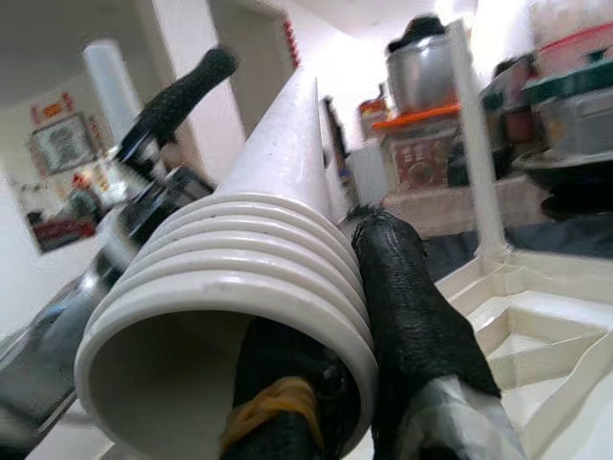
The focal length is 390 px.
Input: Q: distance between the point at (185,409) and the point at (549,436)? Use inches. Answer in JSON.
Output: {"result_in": 15.1}
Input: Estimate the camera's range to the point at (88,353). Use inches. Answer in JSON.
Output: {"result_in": 2.4}
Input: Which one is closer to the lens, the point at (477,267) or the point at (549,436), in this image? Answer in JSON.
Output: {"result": "point at (549,436)"}
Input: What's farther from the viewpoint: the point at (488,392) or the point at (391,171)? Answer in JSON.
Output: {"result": "point at (391,171)"}
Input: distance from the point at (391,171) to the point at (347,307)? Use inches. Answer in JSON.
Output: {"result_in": 50.3}
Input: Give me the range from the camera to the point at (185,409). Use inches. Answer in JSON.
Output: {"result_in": 3.1}
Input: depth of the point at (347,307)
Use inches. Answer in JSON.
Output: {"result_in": 2.4}
